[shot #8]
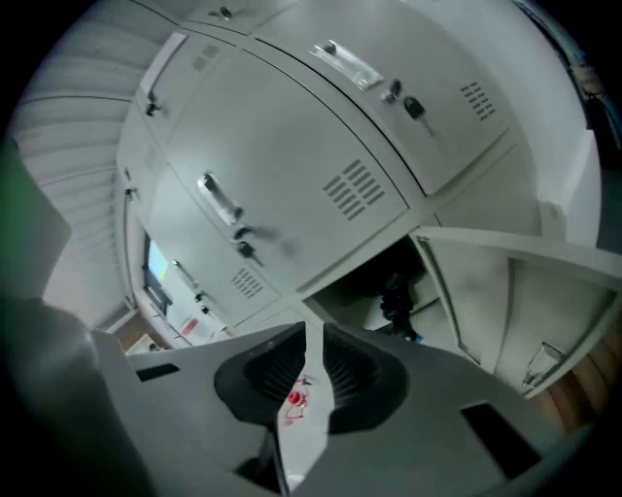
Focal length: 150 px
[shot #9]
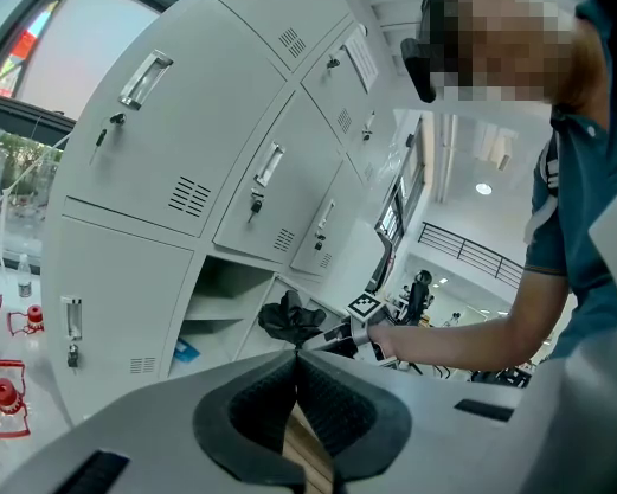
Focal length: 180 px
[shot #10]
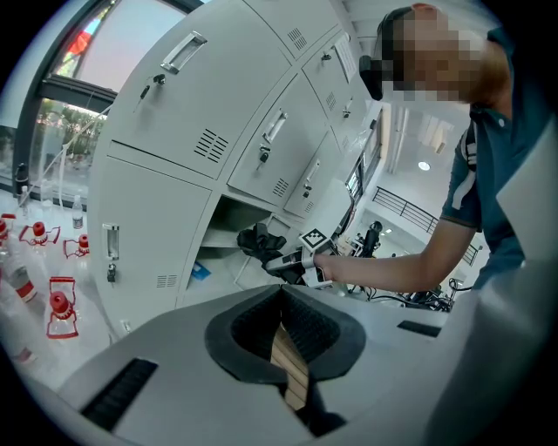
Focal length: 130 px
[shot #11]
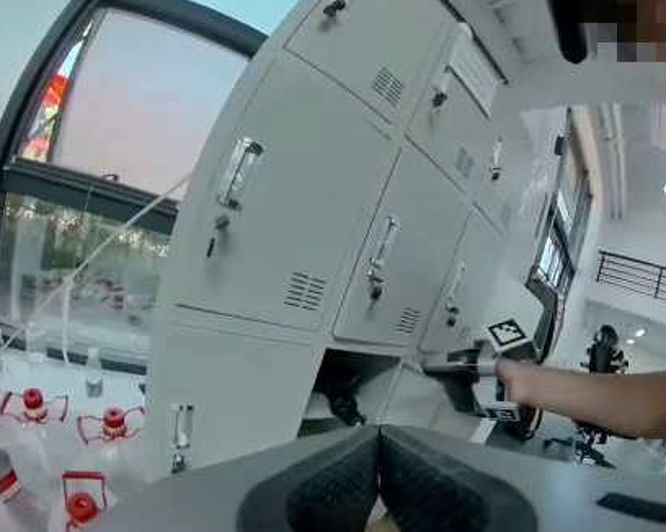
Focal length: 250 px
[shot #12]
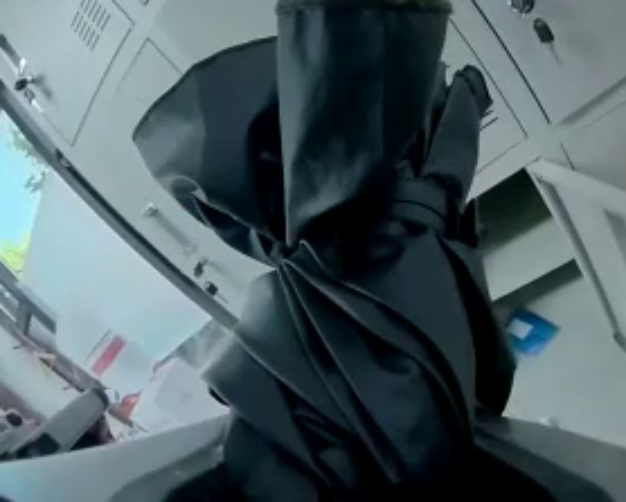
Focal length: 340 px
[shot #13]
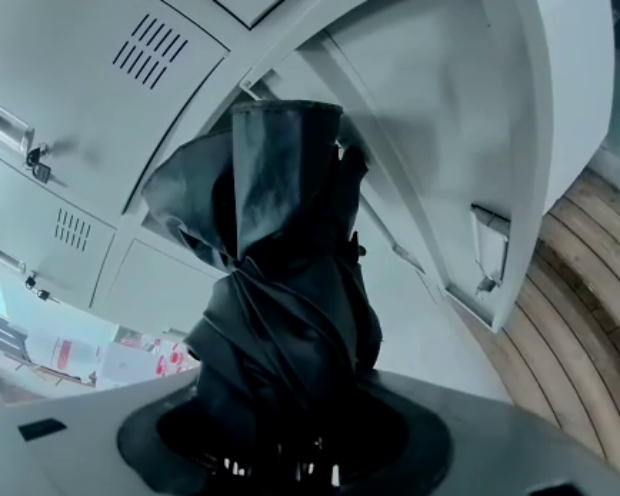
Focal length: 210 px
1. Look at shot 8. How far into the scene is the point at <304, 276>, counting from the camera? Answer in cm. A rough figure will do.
The point at <304, 276> sits about 30 centimetres away.
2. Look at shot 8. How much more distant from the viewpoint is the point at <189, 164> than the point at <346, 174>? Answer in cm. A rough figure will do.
Roughly 4 centimetres farther from the camera.
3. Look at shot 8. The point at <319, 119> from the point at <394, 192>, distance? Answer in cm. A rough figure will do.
I'd say 17 centimetres.
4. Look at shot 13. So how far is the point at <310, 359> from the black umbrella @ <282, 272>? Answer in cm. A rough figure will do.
Looks like 4 centimetres.
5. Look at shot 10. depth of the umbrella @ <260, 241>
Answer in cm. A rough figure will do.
About 40 centimetres from the camera.
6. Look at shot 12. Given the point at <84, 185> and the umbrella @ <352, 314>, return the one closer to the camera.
Closer: the umbrella @ <352, 314>
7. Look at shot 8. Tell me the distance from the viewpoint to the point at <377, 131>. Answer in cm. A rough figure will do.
Looks like 18 centimetres.
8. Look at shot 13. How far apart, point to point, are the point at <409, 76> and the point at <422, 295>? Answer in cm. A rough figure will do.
Around 71 centimetres.
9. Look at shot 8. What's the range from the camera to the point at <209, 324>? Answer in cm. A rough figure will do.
Around 122 centimetres.
